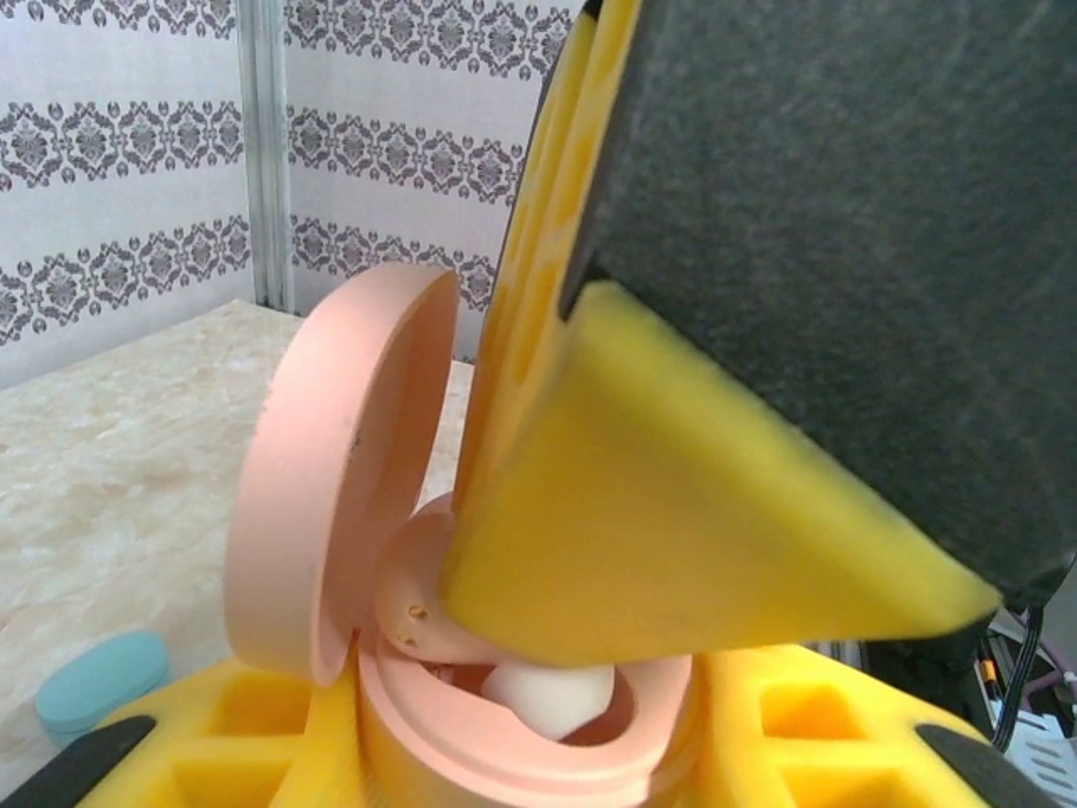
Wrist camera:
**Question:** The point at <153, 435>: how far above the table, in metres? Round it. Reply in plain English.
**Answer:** Its height is 0.00m.

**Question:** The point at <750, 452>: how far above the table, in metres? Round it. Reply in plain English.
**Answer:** It's 0.31m up.

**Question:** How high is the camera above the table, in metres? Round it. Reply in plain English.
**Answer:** The camera is at 0.33m.

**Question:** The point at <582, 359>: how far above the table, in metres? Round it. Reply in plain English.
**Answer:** Its height is 0.31m.

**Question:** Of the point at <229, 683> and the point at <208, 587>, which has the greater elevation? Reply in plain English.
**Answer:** It's the point at <229, 683>.

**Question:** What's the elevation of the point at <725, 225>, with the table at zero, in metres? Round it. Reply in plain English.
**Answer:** Its height is 0.32m.

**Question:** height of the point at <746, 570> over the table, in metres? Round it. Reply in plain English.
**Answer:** It's 0.30m up.

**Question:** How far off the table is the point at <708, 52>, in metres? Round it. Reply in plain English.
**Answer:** It's 0.33m up.

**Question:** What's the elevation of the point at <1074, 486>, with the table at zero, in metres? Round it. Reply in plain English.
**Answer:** It's 0.31m up.

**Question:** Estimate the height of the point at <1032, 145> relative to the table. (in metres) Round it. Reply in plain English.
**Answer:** Its height is 0.32m.

